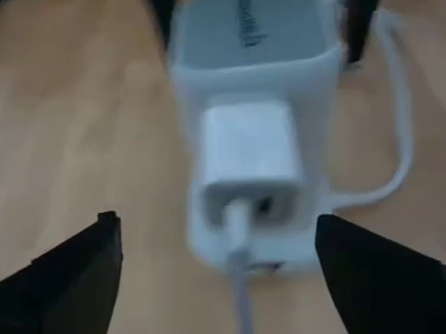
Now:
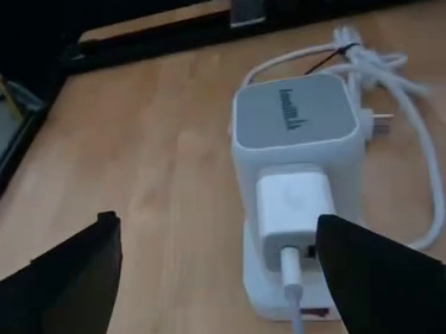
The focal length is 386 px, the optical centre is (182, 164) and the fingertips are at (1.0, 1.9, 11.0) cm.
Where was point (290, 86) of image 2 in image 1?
out of view
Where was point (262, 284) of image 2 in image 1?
[205, 235]
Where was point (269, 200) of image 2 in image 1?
[217, 137]
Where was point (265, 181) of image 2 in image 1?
[213, 112]
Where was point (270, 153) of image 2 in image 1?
[221, 77]
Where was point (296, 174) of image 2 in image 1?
[252, 104]
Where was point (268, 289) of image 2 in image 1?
[211, 242]
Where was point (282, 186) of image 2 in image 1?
[234, 119]
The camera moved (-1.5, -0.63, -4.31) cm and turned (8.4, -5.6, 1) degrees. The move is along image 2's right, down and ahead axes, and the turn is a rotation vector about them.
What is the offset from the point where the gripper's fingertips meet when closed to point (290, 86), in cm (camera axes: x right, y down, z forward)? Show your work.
Match in image 1: out of view, so can't triangulate
Depth by eye ≈ 21.5 cm
Right of the camera = (x - centre x) * depth / focal length = (290 - 182) * 21.5 / 386 = 6.0 cm
Down from the camera = (y - centre y) * depth / focal length = (86 - 164) * 21.5 / 386 = -4.3 cm
Offset = (right, down, depth) - fingertips = (6.0, -4.3, 21.5) - (1.0, 1.9, 11.0) = (5.0, -6.2, 10.5) cm
Would the fingertips close on that exact spot? no
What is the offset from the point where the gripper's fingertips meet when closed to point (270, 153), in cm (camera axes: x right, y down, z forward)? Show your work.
Match in image 1: (221, 77)
Lens distortion: small
Corrected for the turn = (221, 77) rotated by (-8.4, 5.6, -1) degrees = (257, 133)
Disparity in y = 133 - 153 = -20 px
Pixels from centre = 133 - 164 = -31 px
Depth = (focal length * move down - pixels from centre * move ahead) / disparity = (386 * (-0.63) - (-31) * (-4.31)) / (-20) = (-243.18 - 133.61) / (-20) = -376.79 / (-20) = 18.8 cm
Right of the camera = (x - centre x) * depth / focal length = (270 - 182) * 18.8 / 386 = 4.3 cm
Down from the camera = (y - centre y) * depth / focal length = (153 - 164) * 18.8 / 386 = -0.5 cm
Offset = (right, down, depth) - fingertips = (4.3, -0.5, 18.8) - (1.0, 1.9, 11.0) = (3.3, -2.4, 7.8) cm
Would the fingertips close on that exact spot? no
